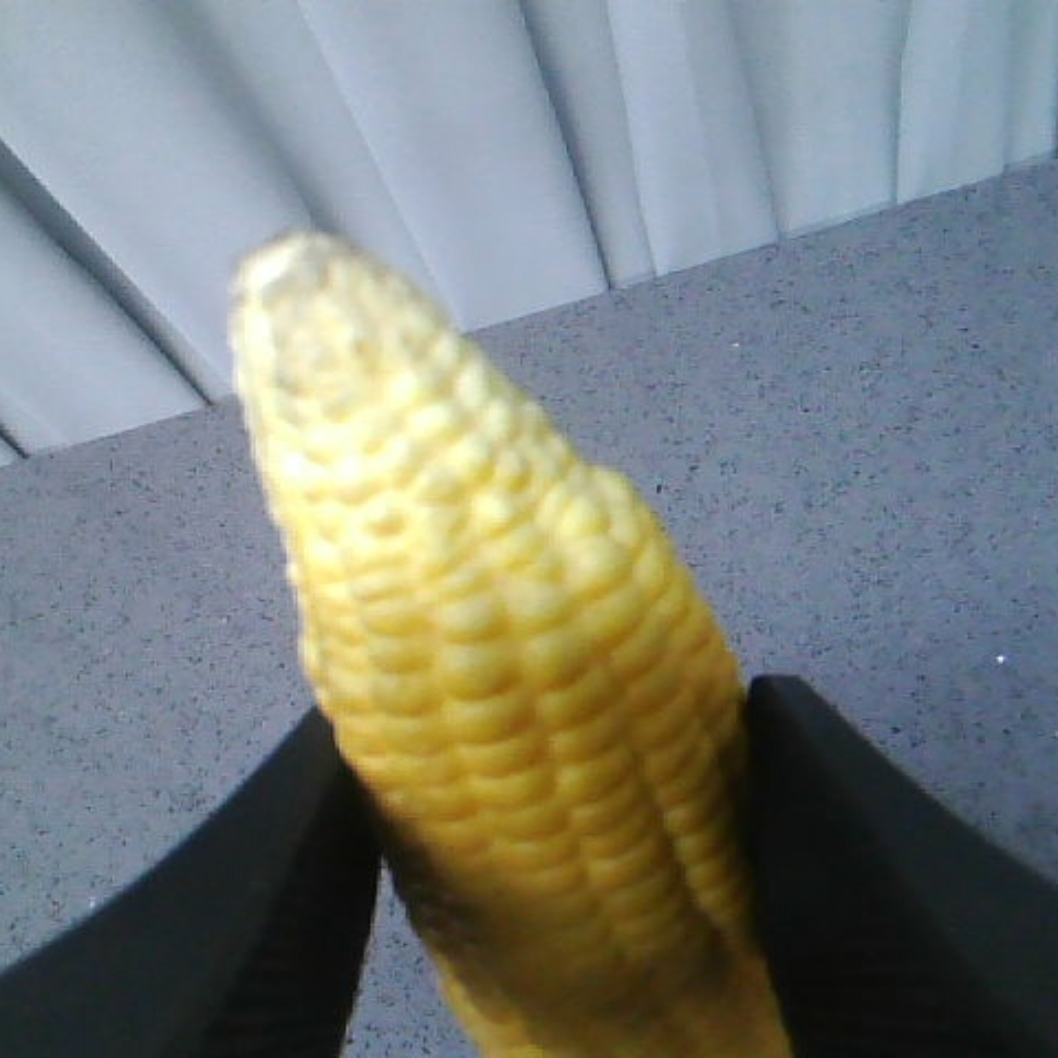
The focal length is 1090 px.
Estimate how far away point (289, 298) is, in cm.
8.7
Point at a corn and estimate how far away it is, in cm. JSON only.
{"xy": [519, 662], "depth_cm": 9.3}
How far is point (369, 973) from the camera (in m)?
0.42
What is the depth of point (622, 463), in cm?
54.8
